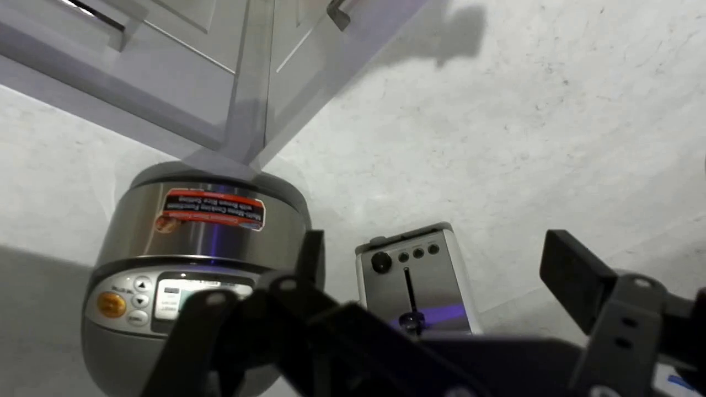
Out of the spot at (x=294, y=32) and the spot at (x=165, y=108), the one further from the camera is the spot at (x=294, y=32).
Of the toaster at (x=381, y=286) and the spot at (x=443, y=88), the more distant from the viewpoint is the toaster at (x=381, y=286).
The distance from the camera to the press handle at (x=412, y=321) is 20.4 in.
